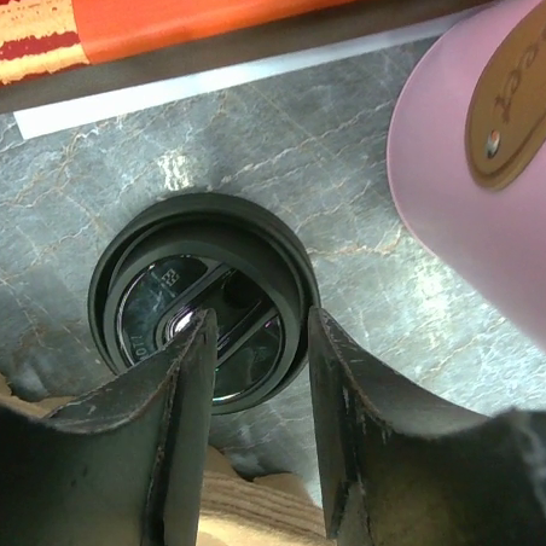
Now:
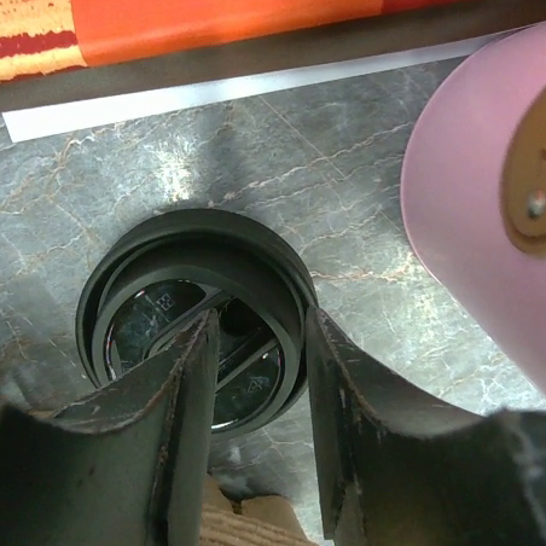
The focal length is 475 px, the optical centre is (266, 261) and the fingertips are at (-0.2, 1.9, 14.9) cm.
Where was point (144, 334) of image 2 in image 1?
[152, 309]
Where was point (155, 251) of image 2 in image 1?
[159, 232]
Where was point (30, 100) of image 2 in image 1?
[38, 99]
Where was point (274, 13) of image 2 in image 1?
[259, 4]
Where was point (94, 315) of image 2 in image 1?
[105, 298]
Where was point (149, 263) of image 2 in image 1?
[153, 242]
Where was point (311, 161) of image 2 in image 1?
[301, 142]
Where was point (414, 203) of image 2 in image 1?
[400, 174]
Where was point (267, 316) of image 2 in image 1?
[267, 286]
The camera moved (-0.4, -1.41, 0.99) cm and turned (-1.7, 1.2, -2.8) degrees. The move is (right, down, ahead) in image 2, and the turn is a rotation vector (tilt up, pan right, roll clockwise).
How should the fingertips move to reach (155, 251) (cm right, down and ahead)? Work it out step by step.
Same point in image 1: (159, 232)
Lens distortion: small
Without the rotation = (159, 232) rotated by (1.7, -1.2, 2.8) degrees = (150, 212)
Disparity in y = 212 - 251 = -39 px
Pixels from centre = 212 - 261 = -49 px
Depth = (focal length × move down - pixels from centre × move ahead) / disparity = (475 × (-1.41) - (-49) × 0.99) / (-39) = (-669.75 - (-48.51)) / (-39) = -621.24 / (-39) = 15.9 cm
Right of the camera = (x - centre x) × depth / focal length = (155 - 266) × 15.9 / 475 = -3.7 cm
Down from the camera = (y - centre y) × depth / focal length = (251 - 261) × 15.9 / 475 = -0.3 cm
From the fingertips = (right, down, depth) - fingertips = (-3.7, -0.3, 15.9) - (-0.2, 1.9, 14.9) = (-3.5, -2.2, 1.0) cm
Between the fingers? no
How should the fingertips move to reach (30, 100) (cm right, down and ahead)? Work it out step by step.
Same point in image 1: (38, 99)
Lens distortion: small
Without the rotation = (38, 99) rotated by (1.7, -1.2, 2.8) degrees = (32, 70)
Disparity in y = 70 - 100 = -30 px
Pixels from centre = 70 - 261 = -191 px
Depth = (focal length × move down - pixels from centre × move ahead) / disparity = (475 × (-1.41) - (-191) × 0.99) / (-30) = (-669.75 - (-189.09)) / (-30) = -480.66 / (-30) = 16.0 cm
Right of the camera = (x - centre x) × depth / focal length = (30 - 266) × 16.0 / 475 = -7.9 cm
Down from the camera = (y - centre y) × depth / focal length = (100 - 261) × 16.0 / 475 = -5.4 cm
From the fingertips = (right, down, depth) - fingertips = (-7.9, -5.4, 16.0) - (-0.2, 1.9, 14.9) = (-7.7, -7.3, 1.1) cm
Between the fingers? no
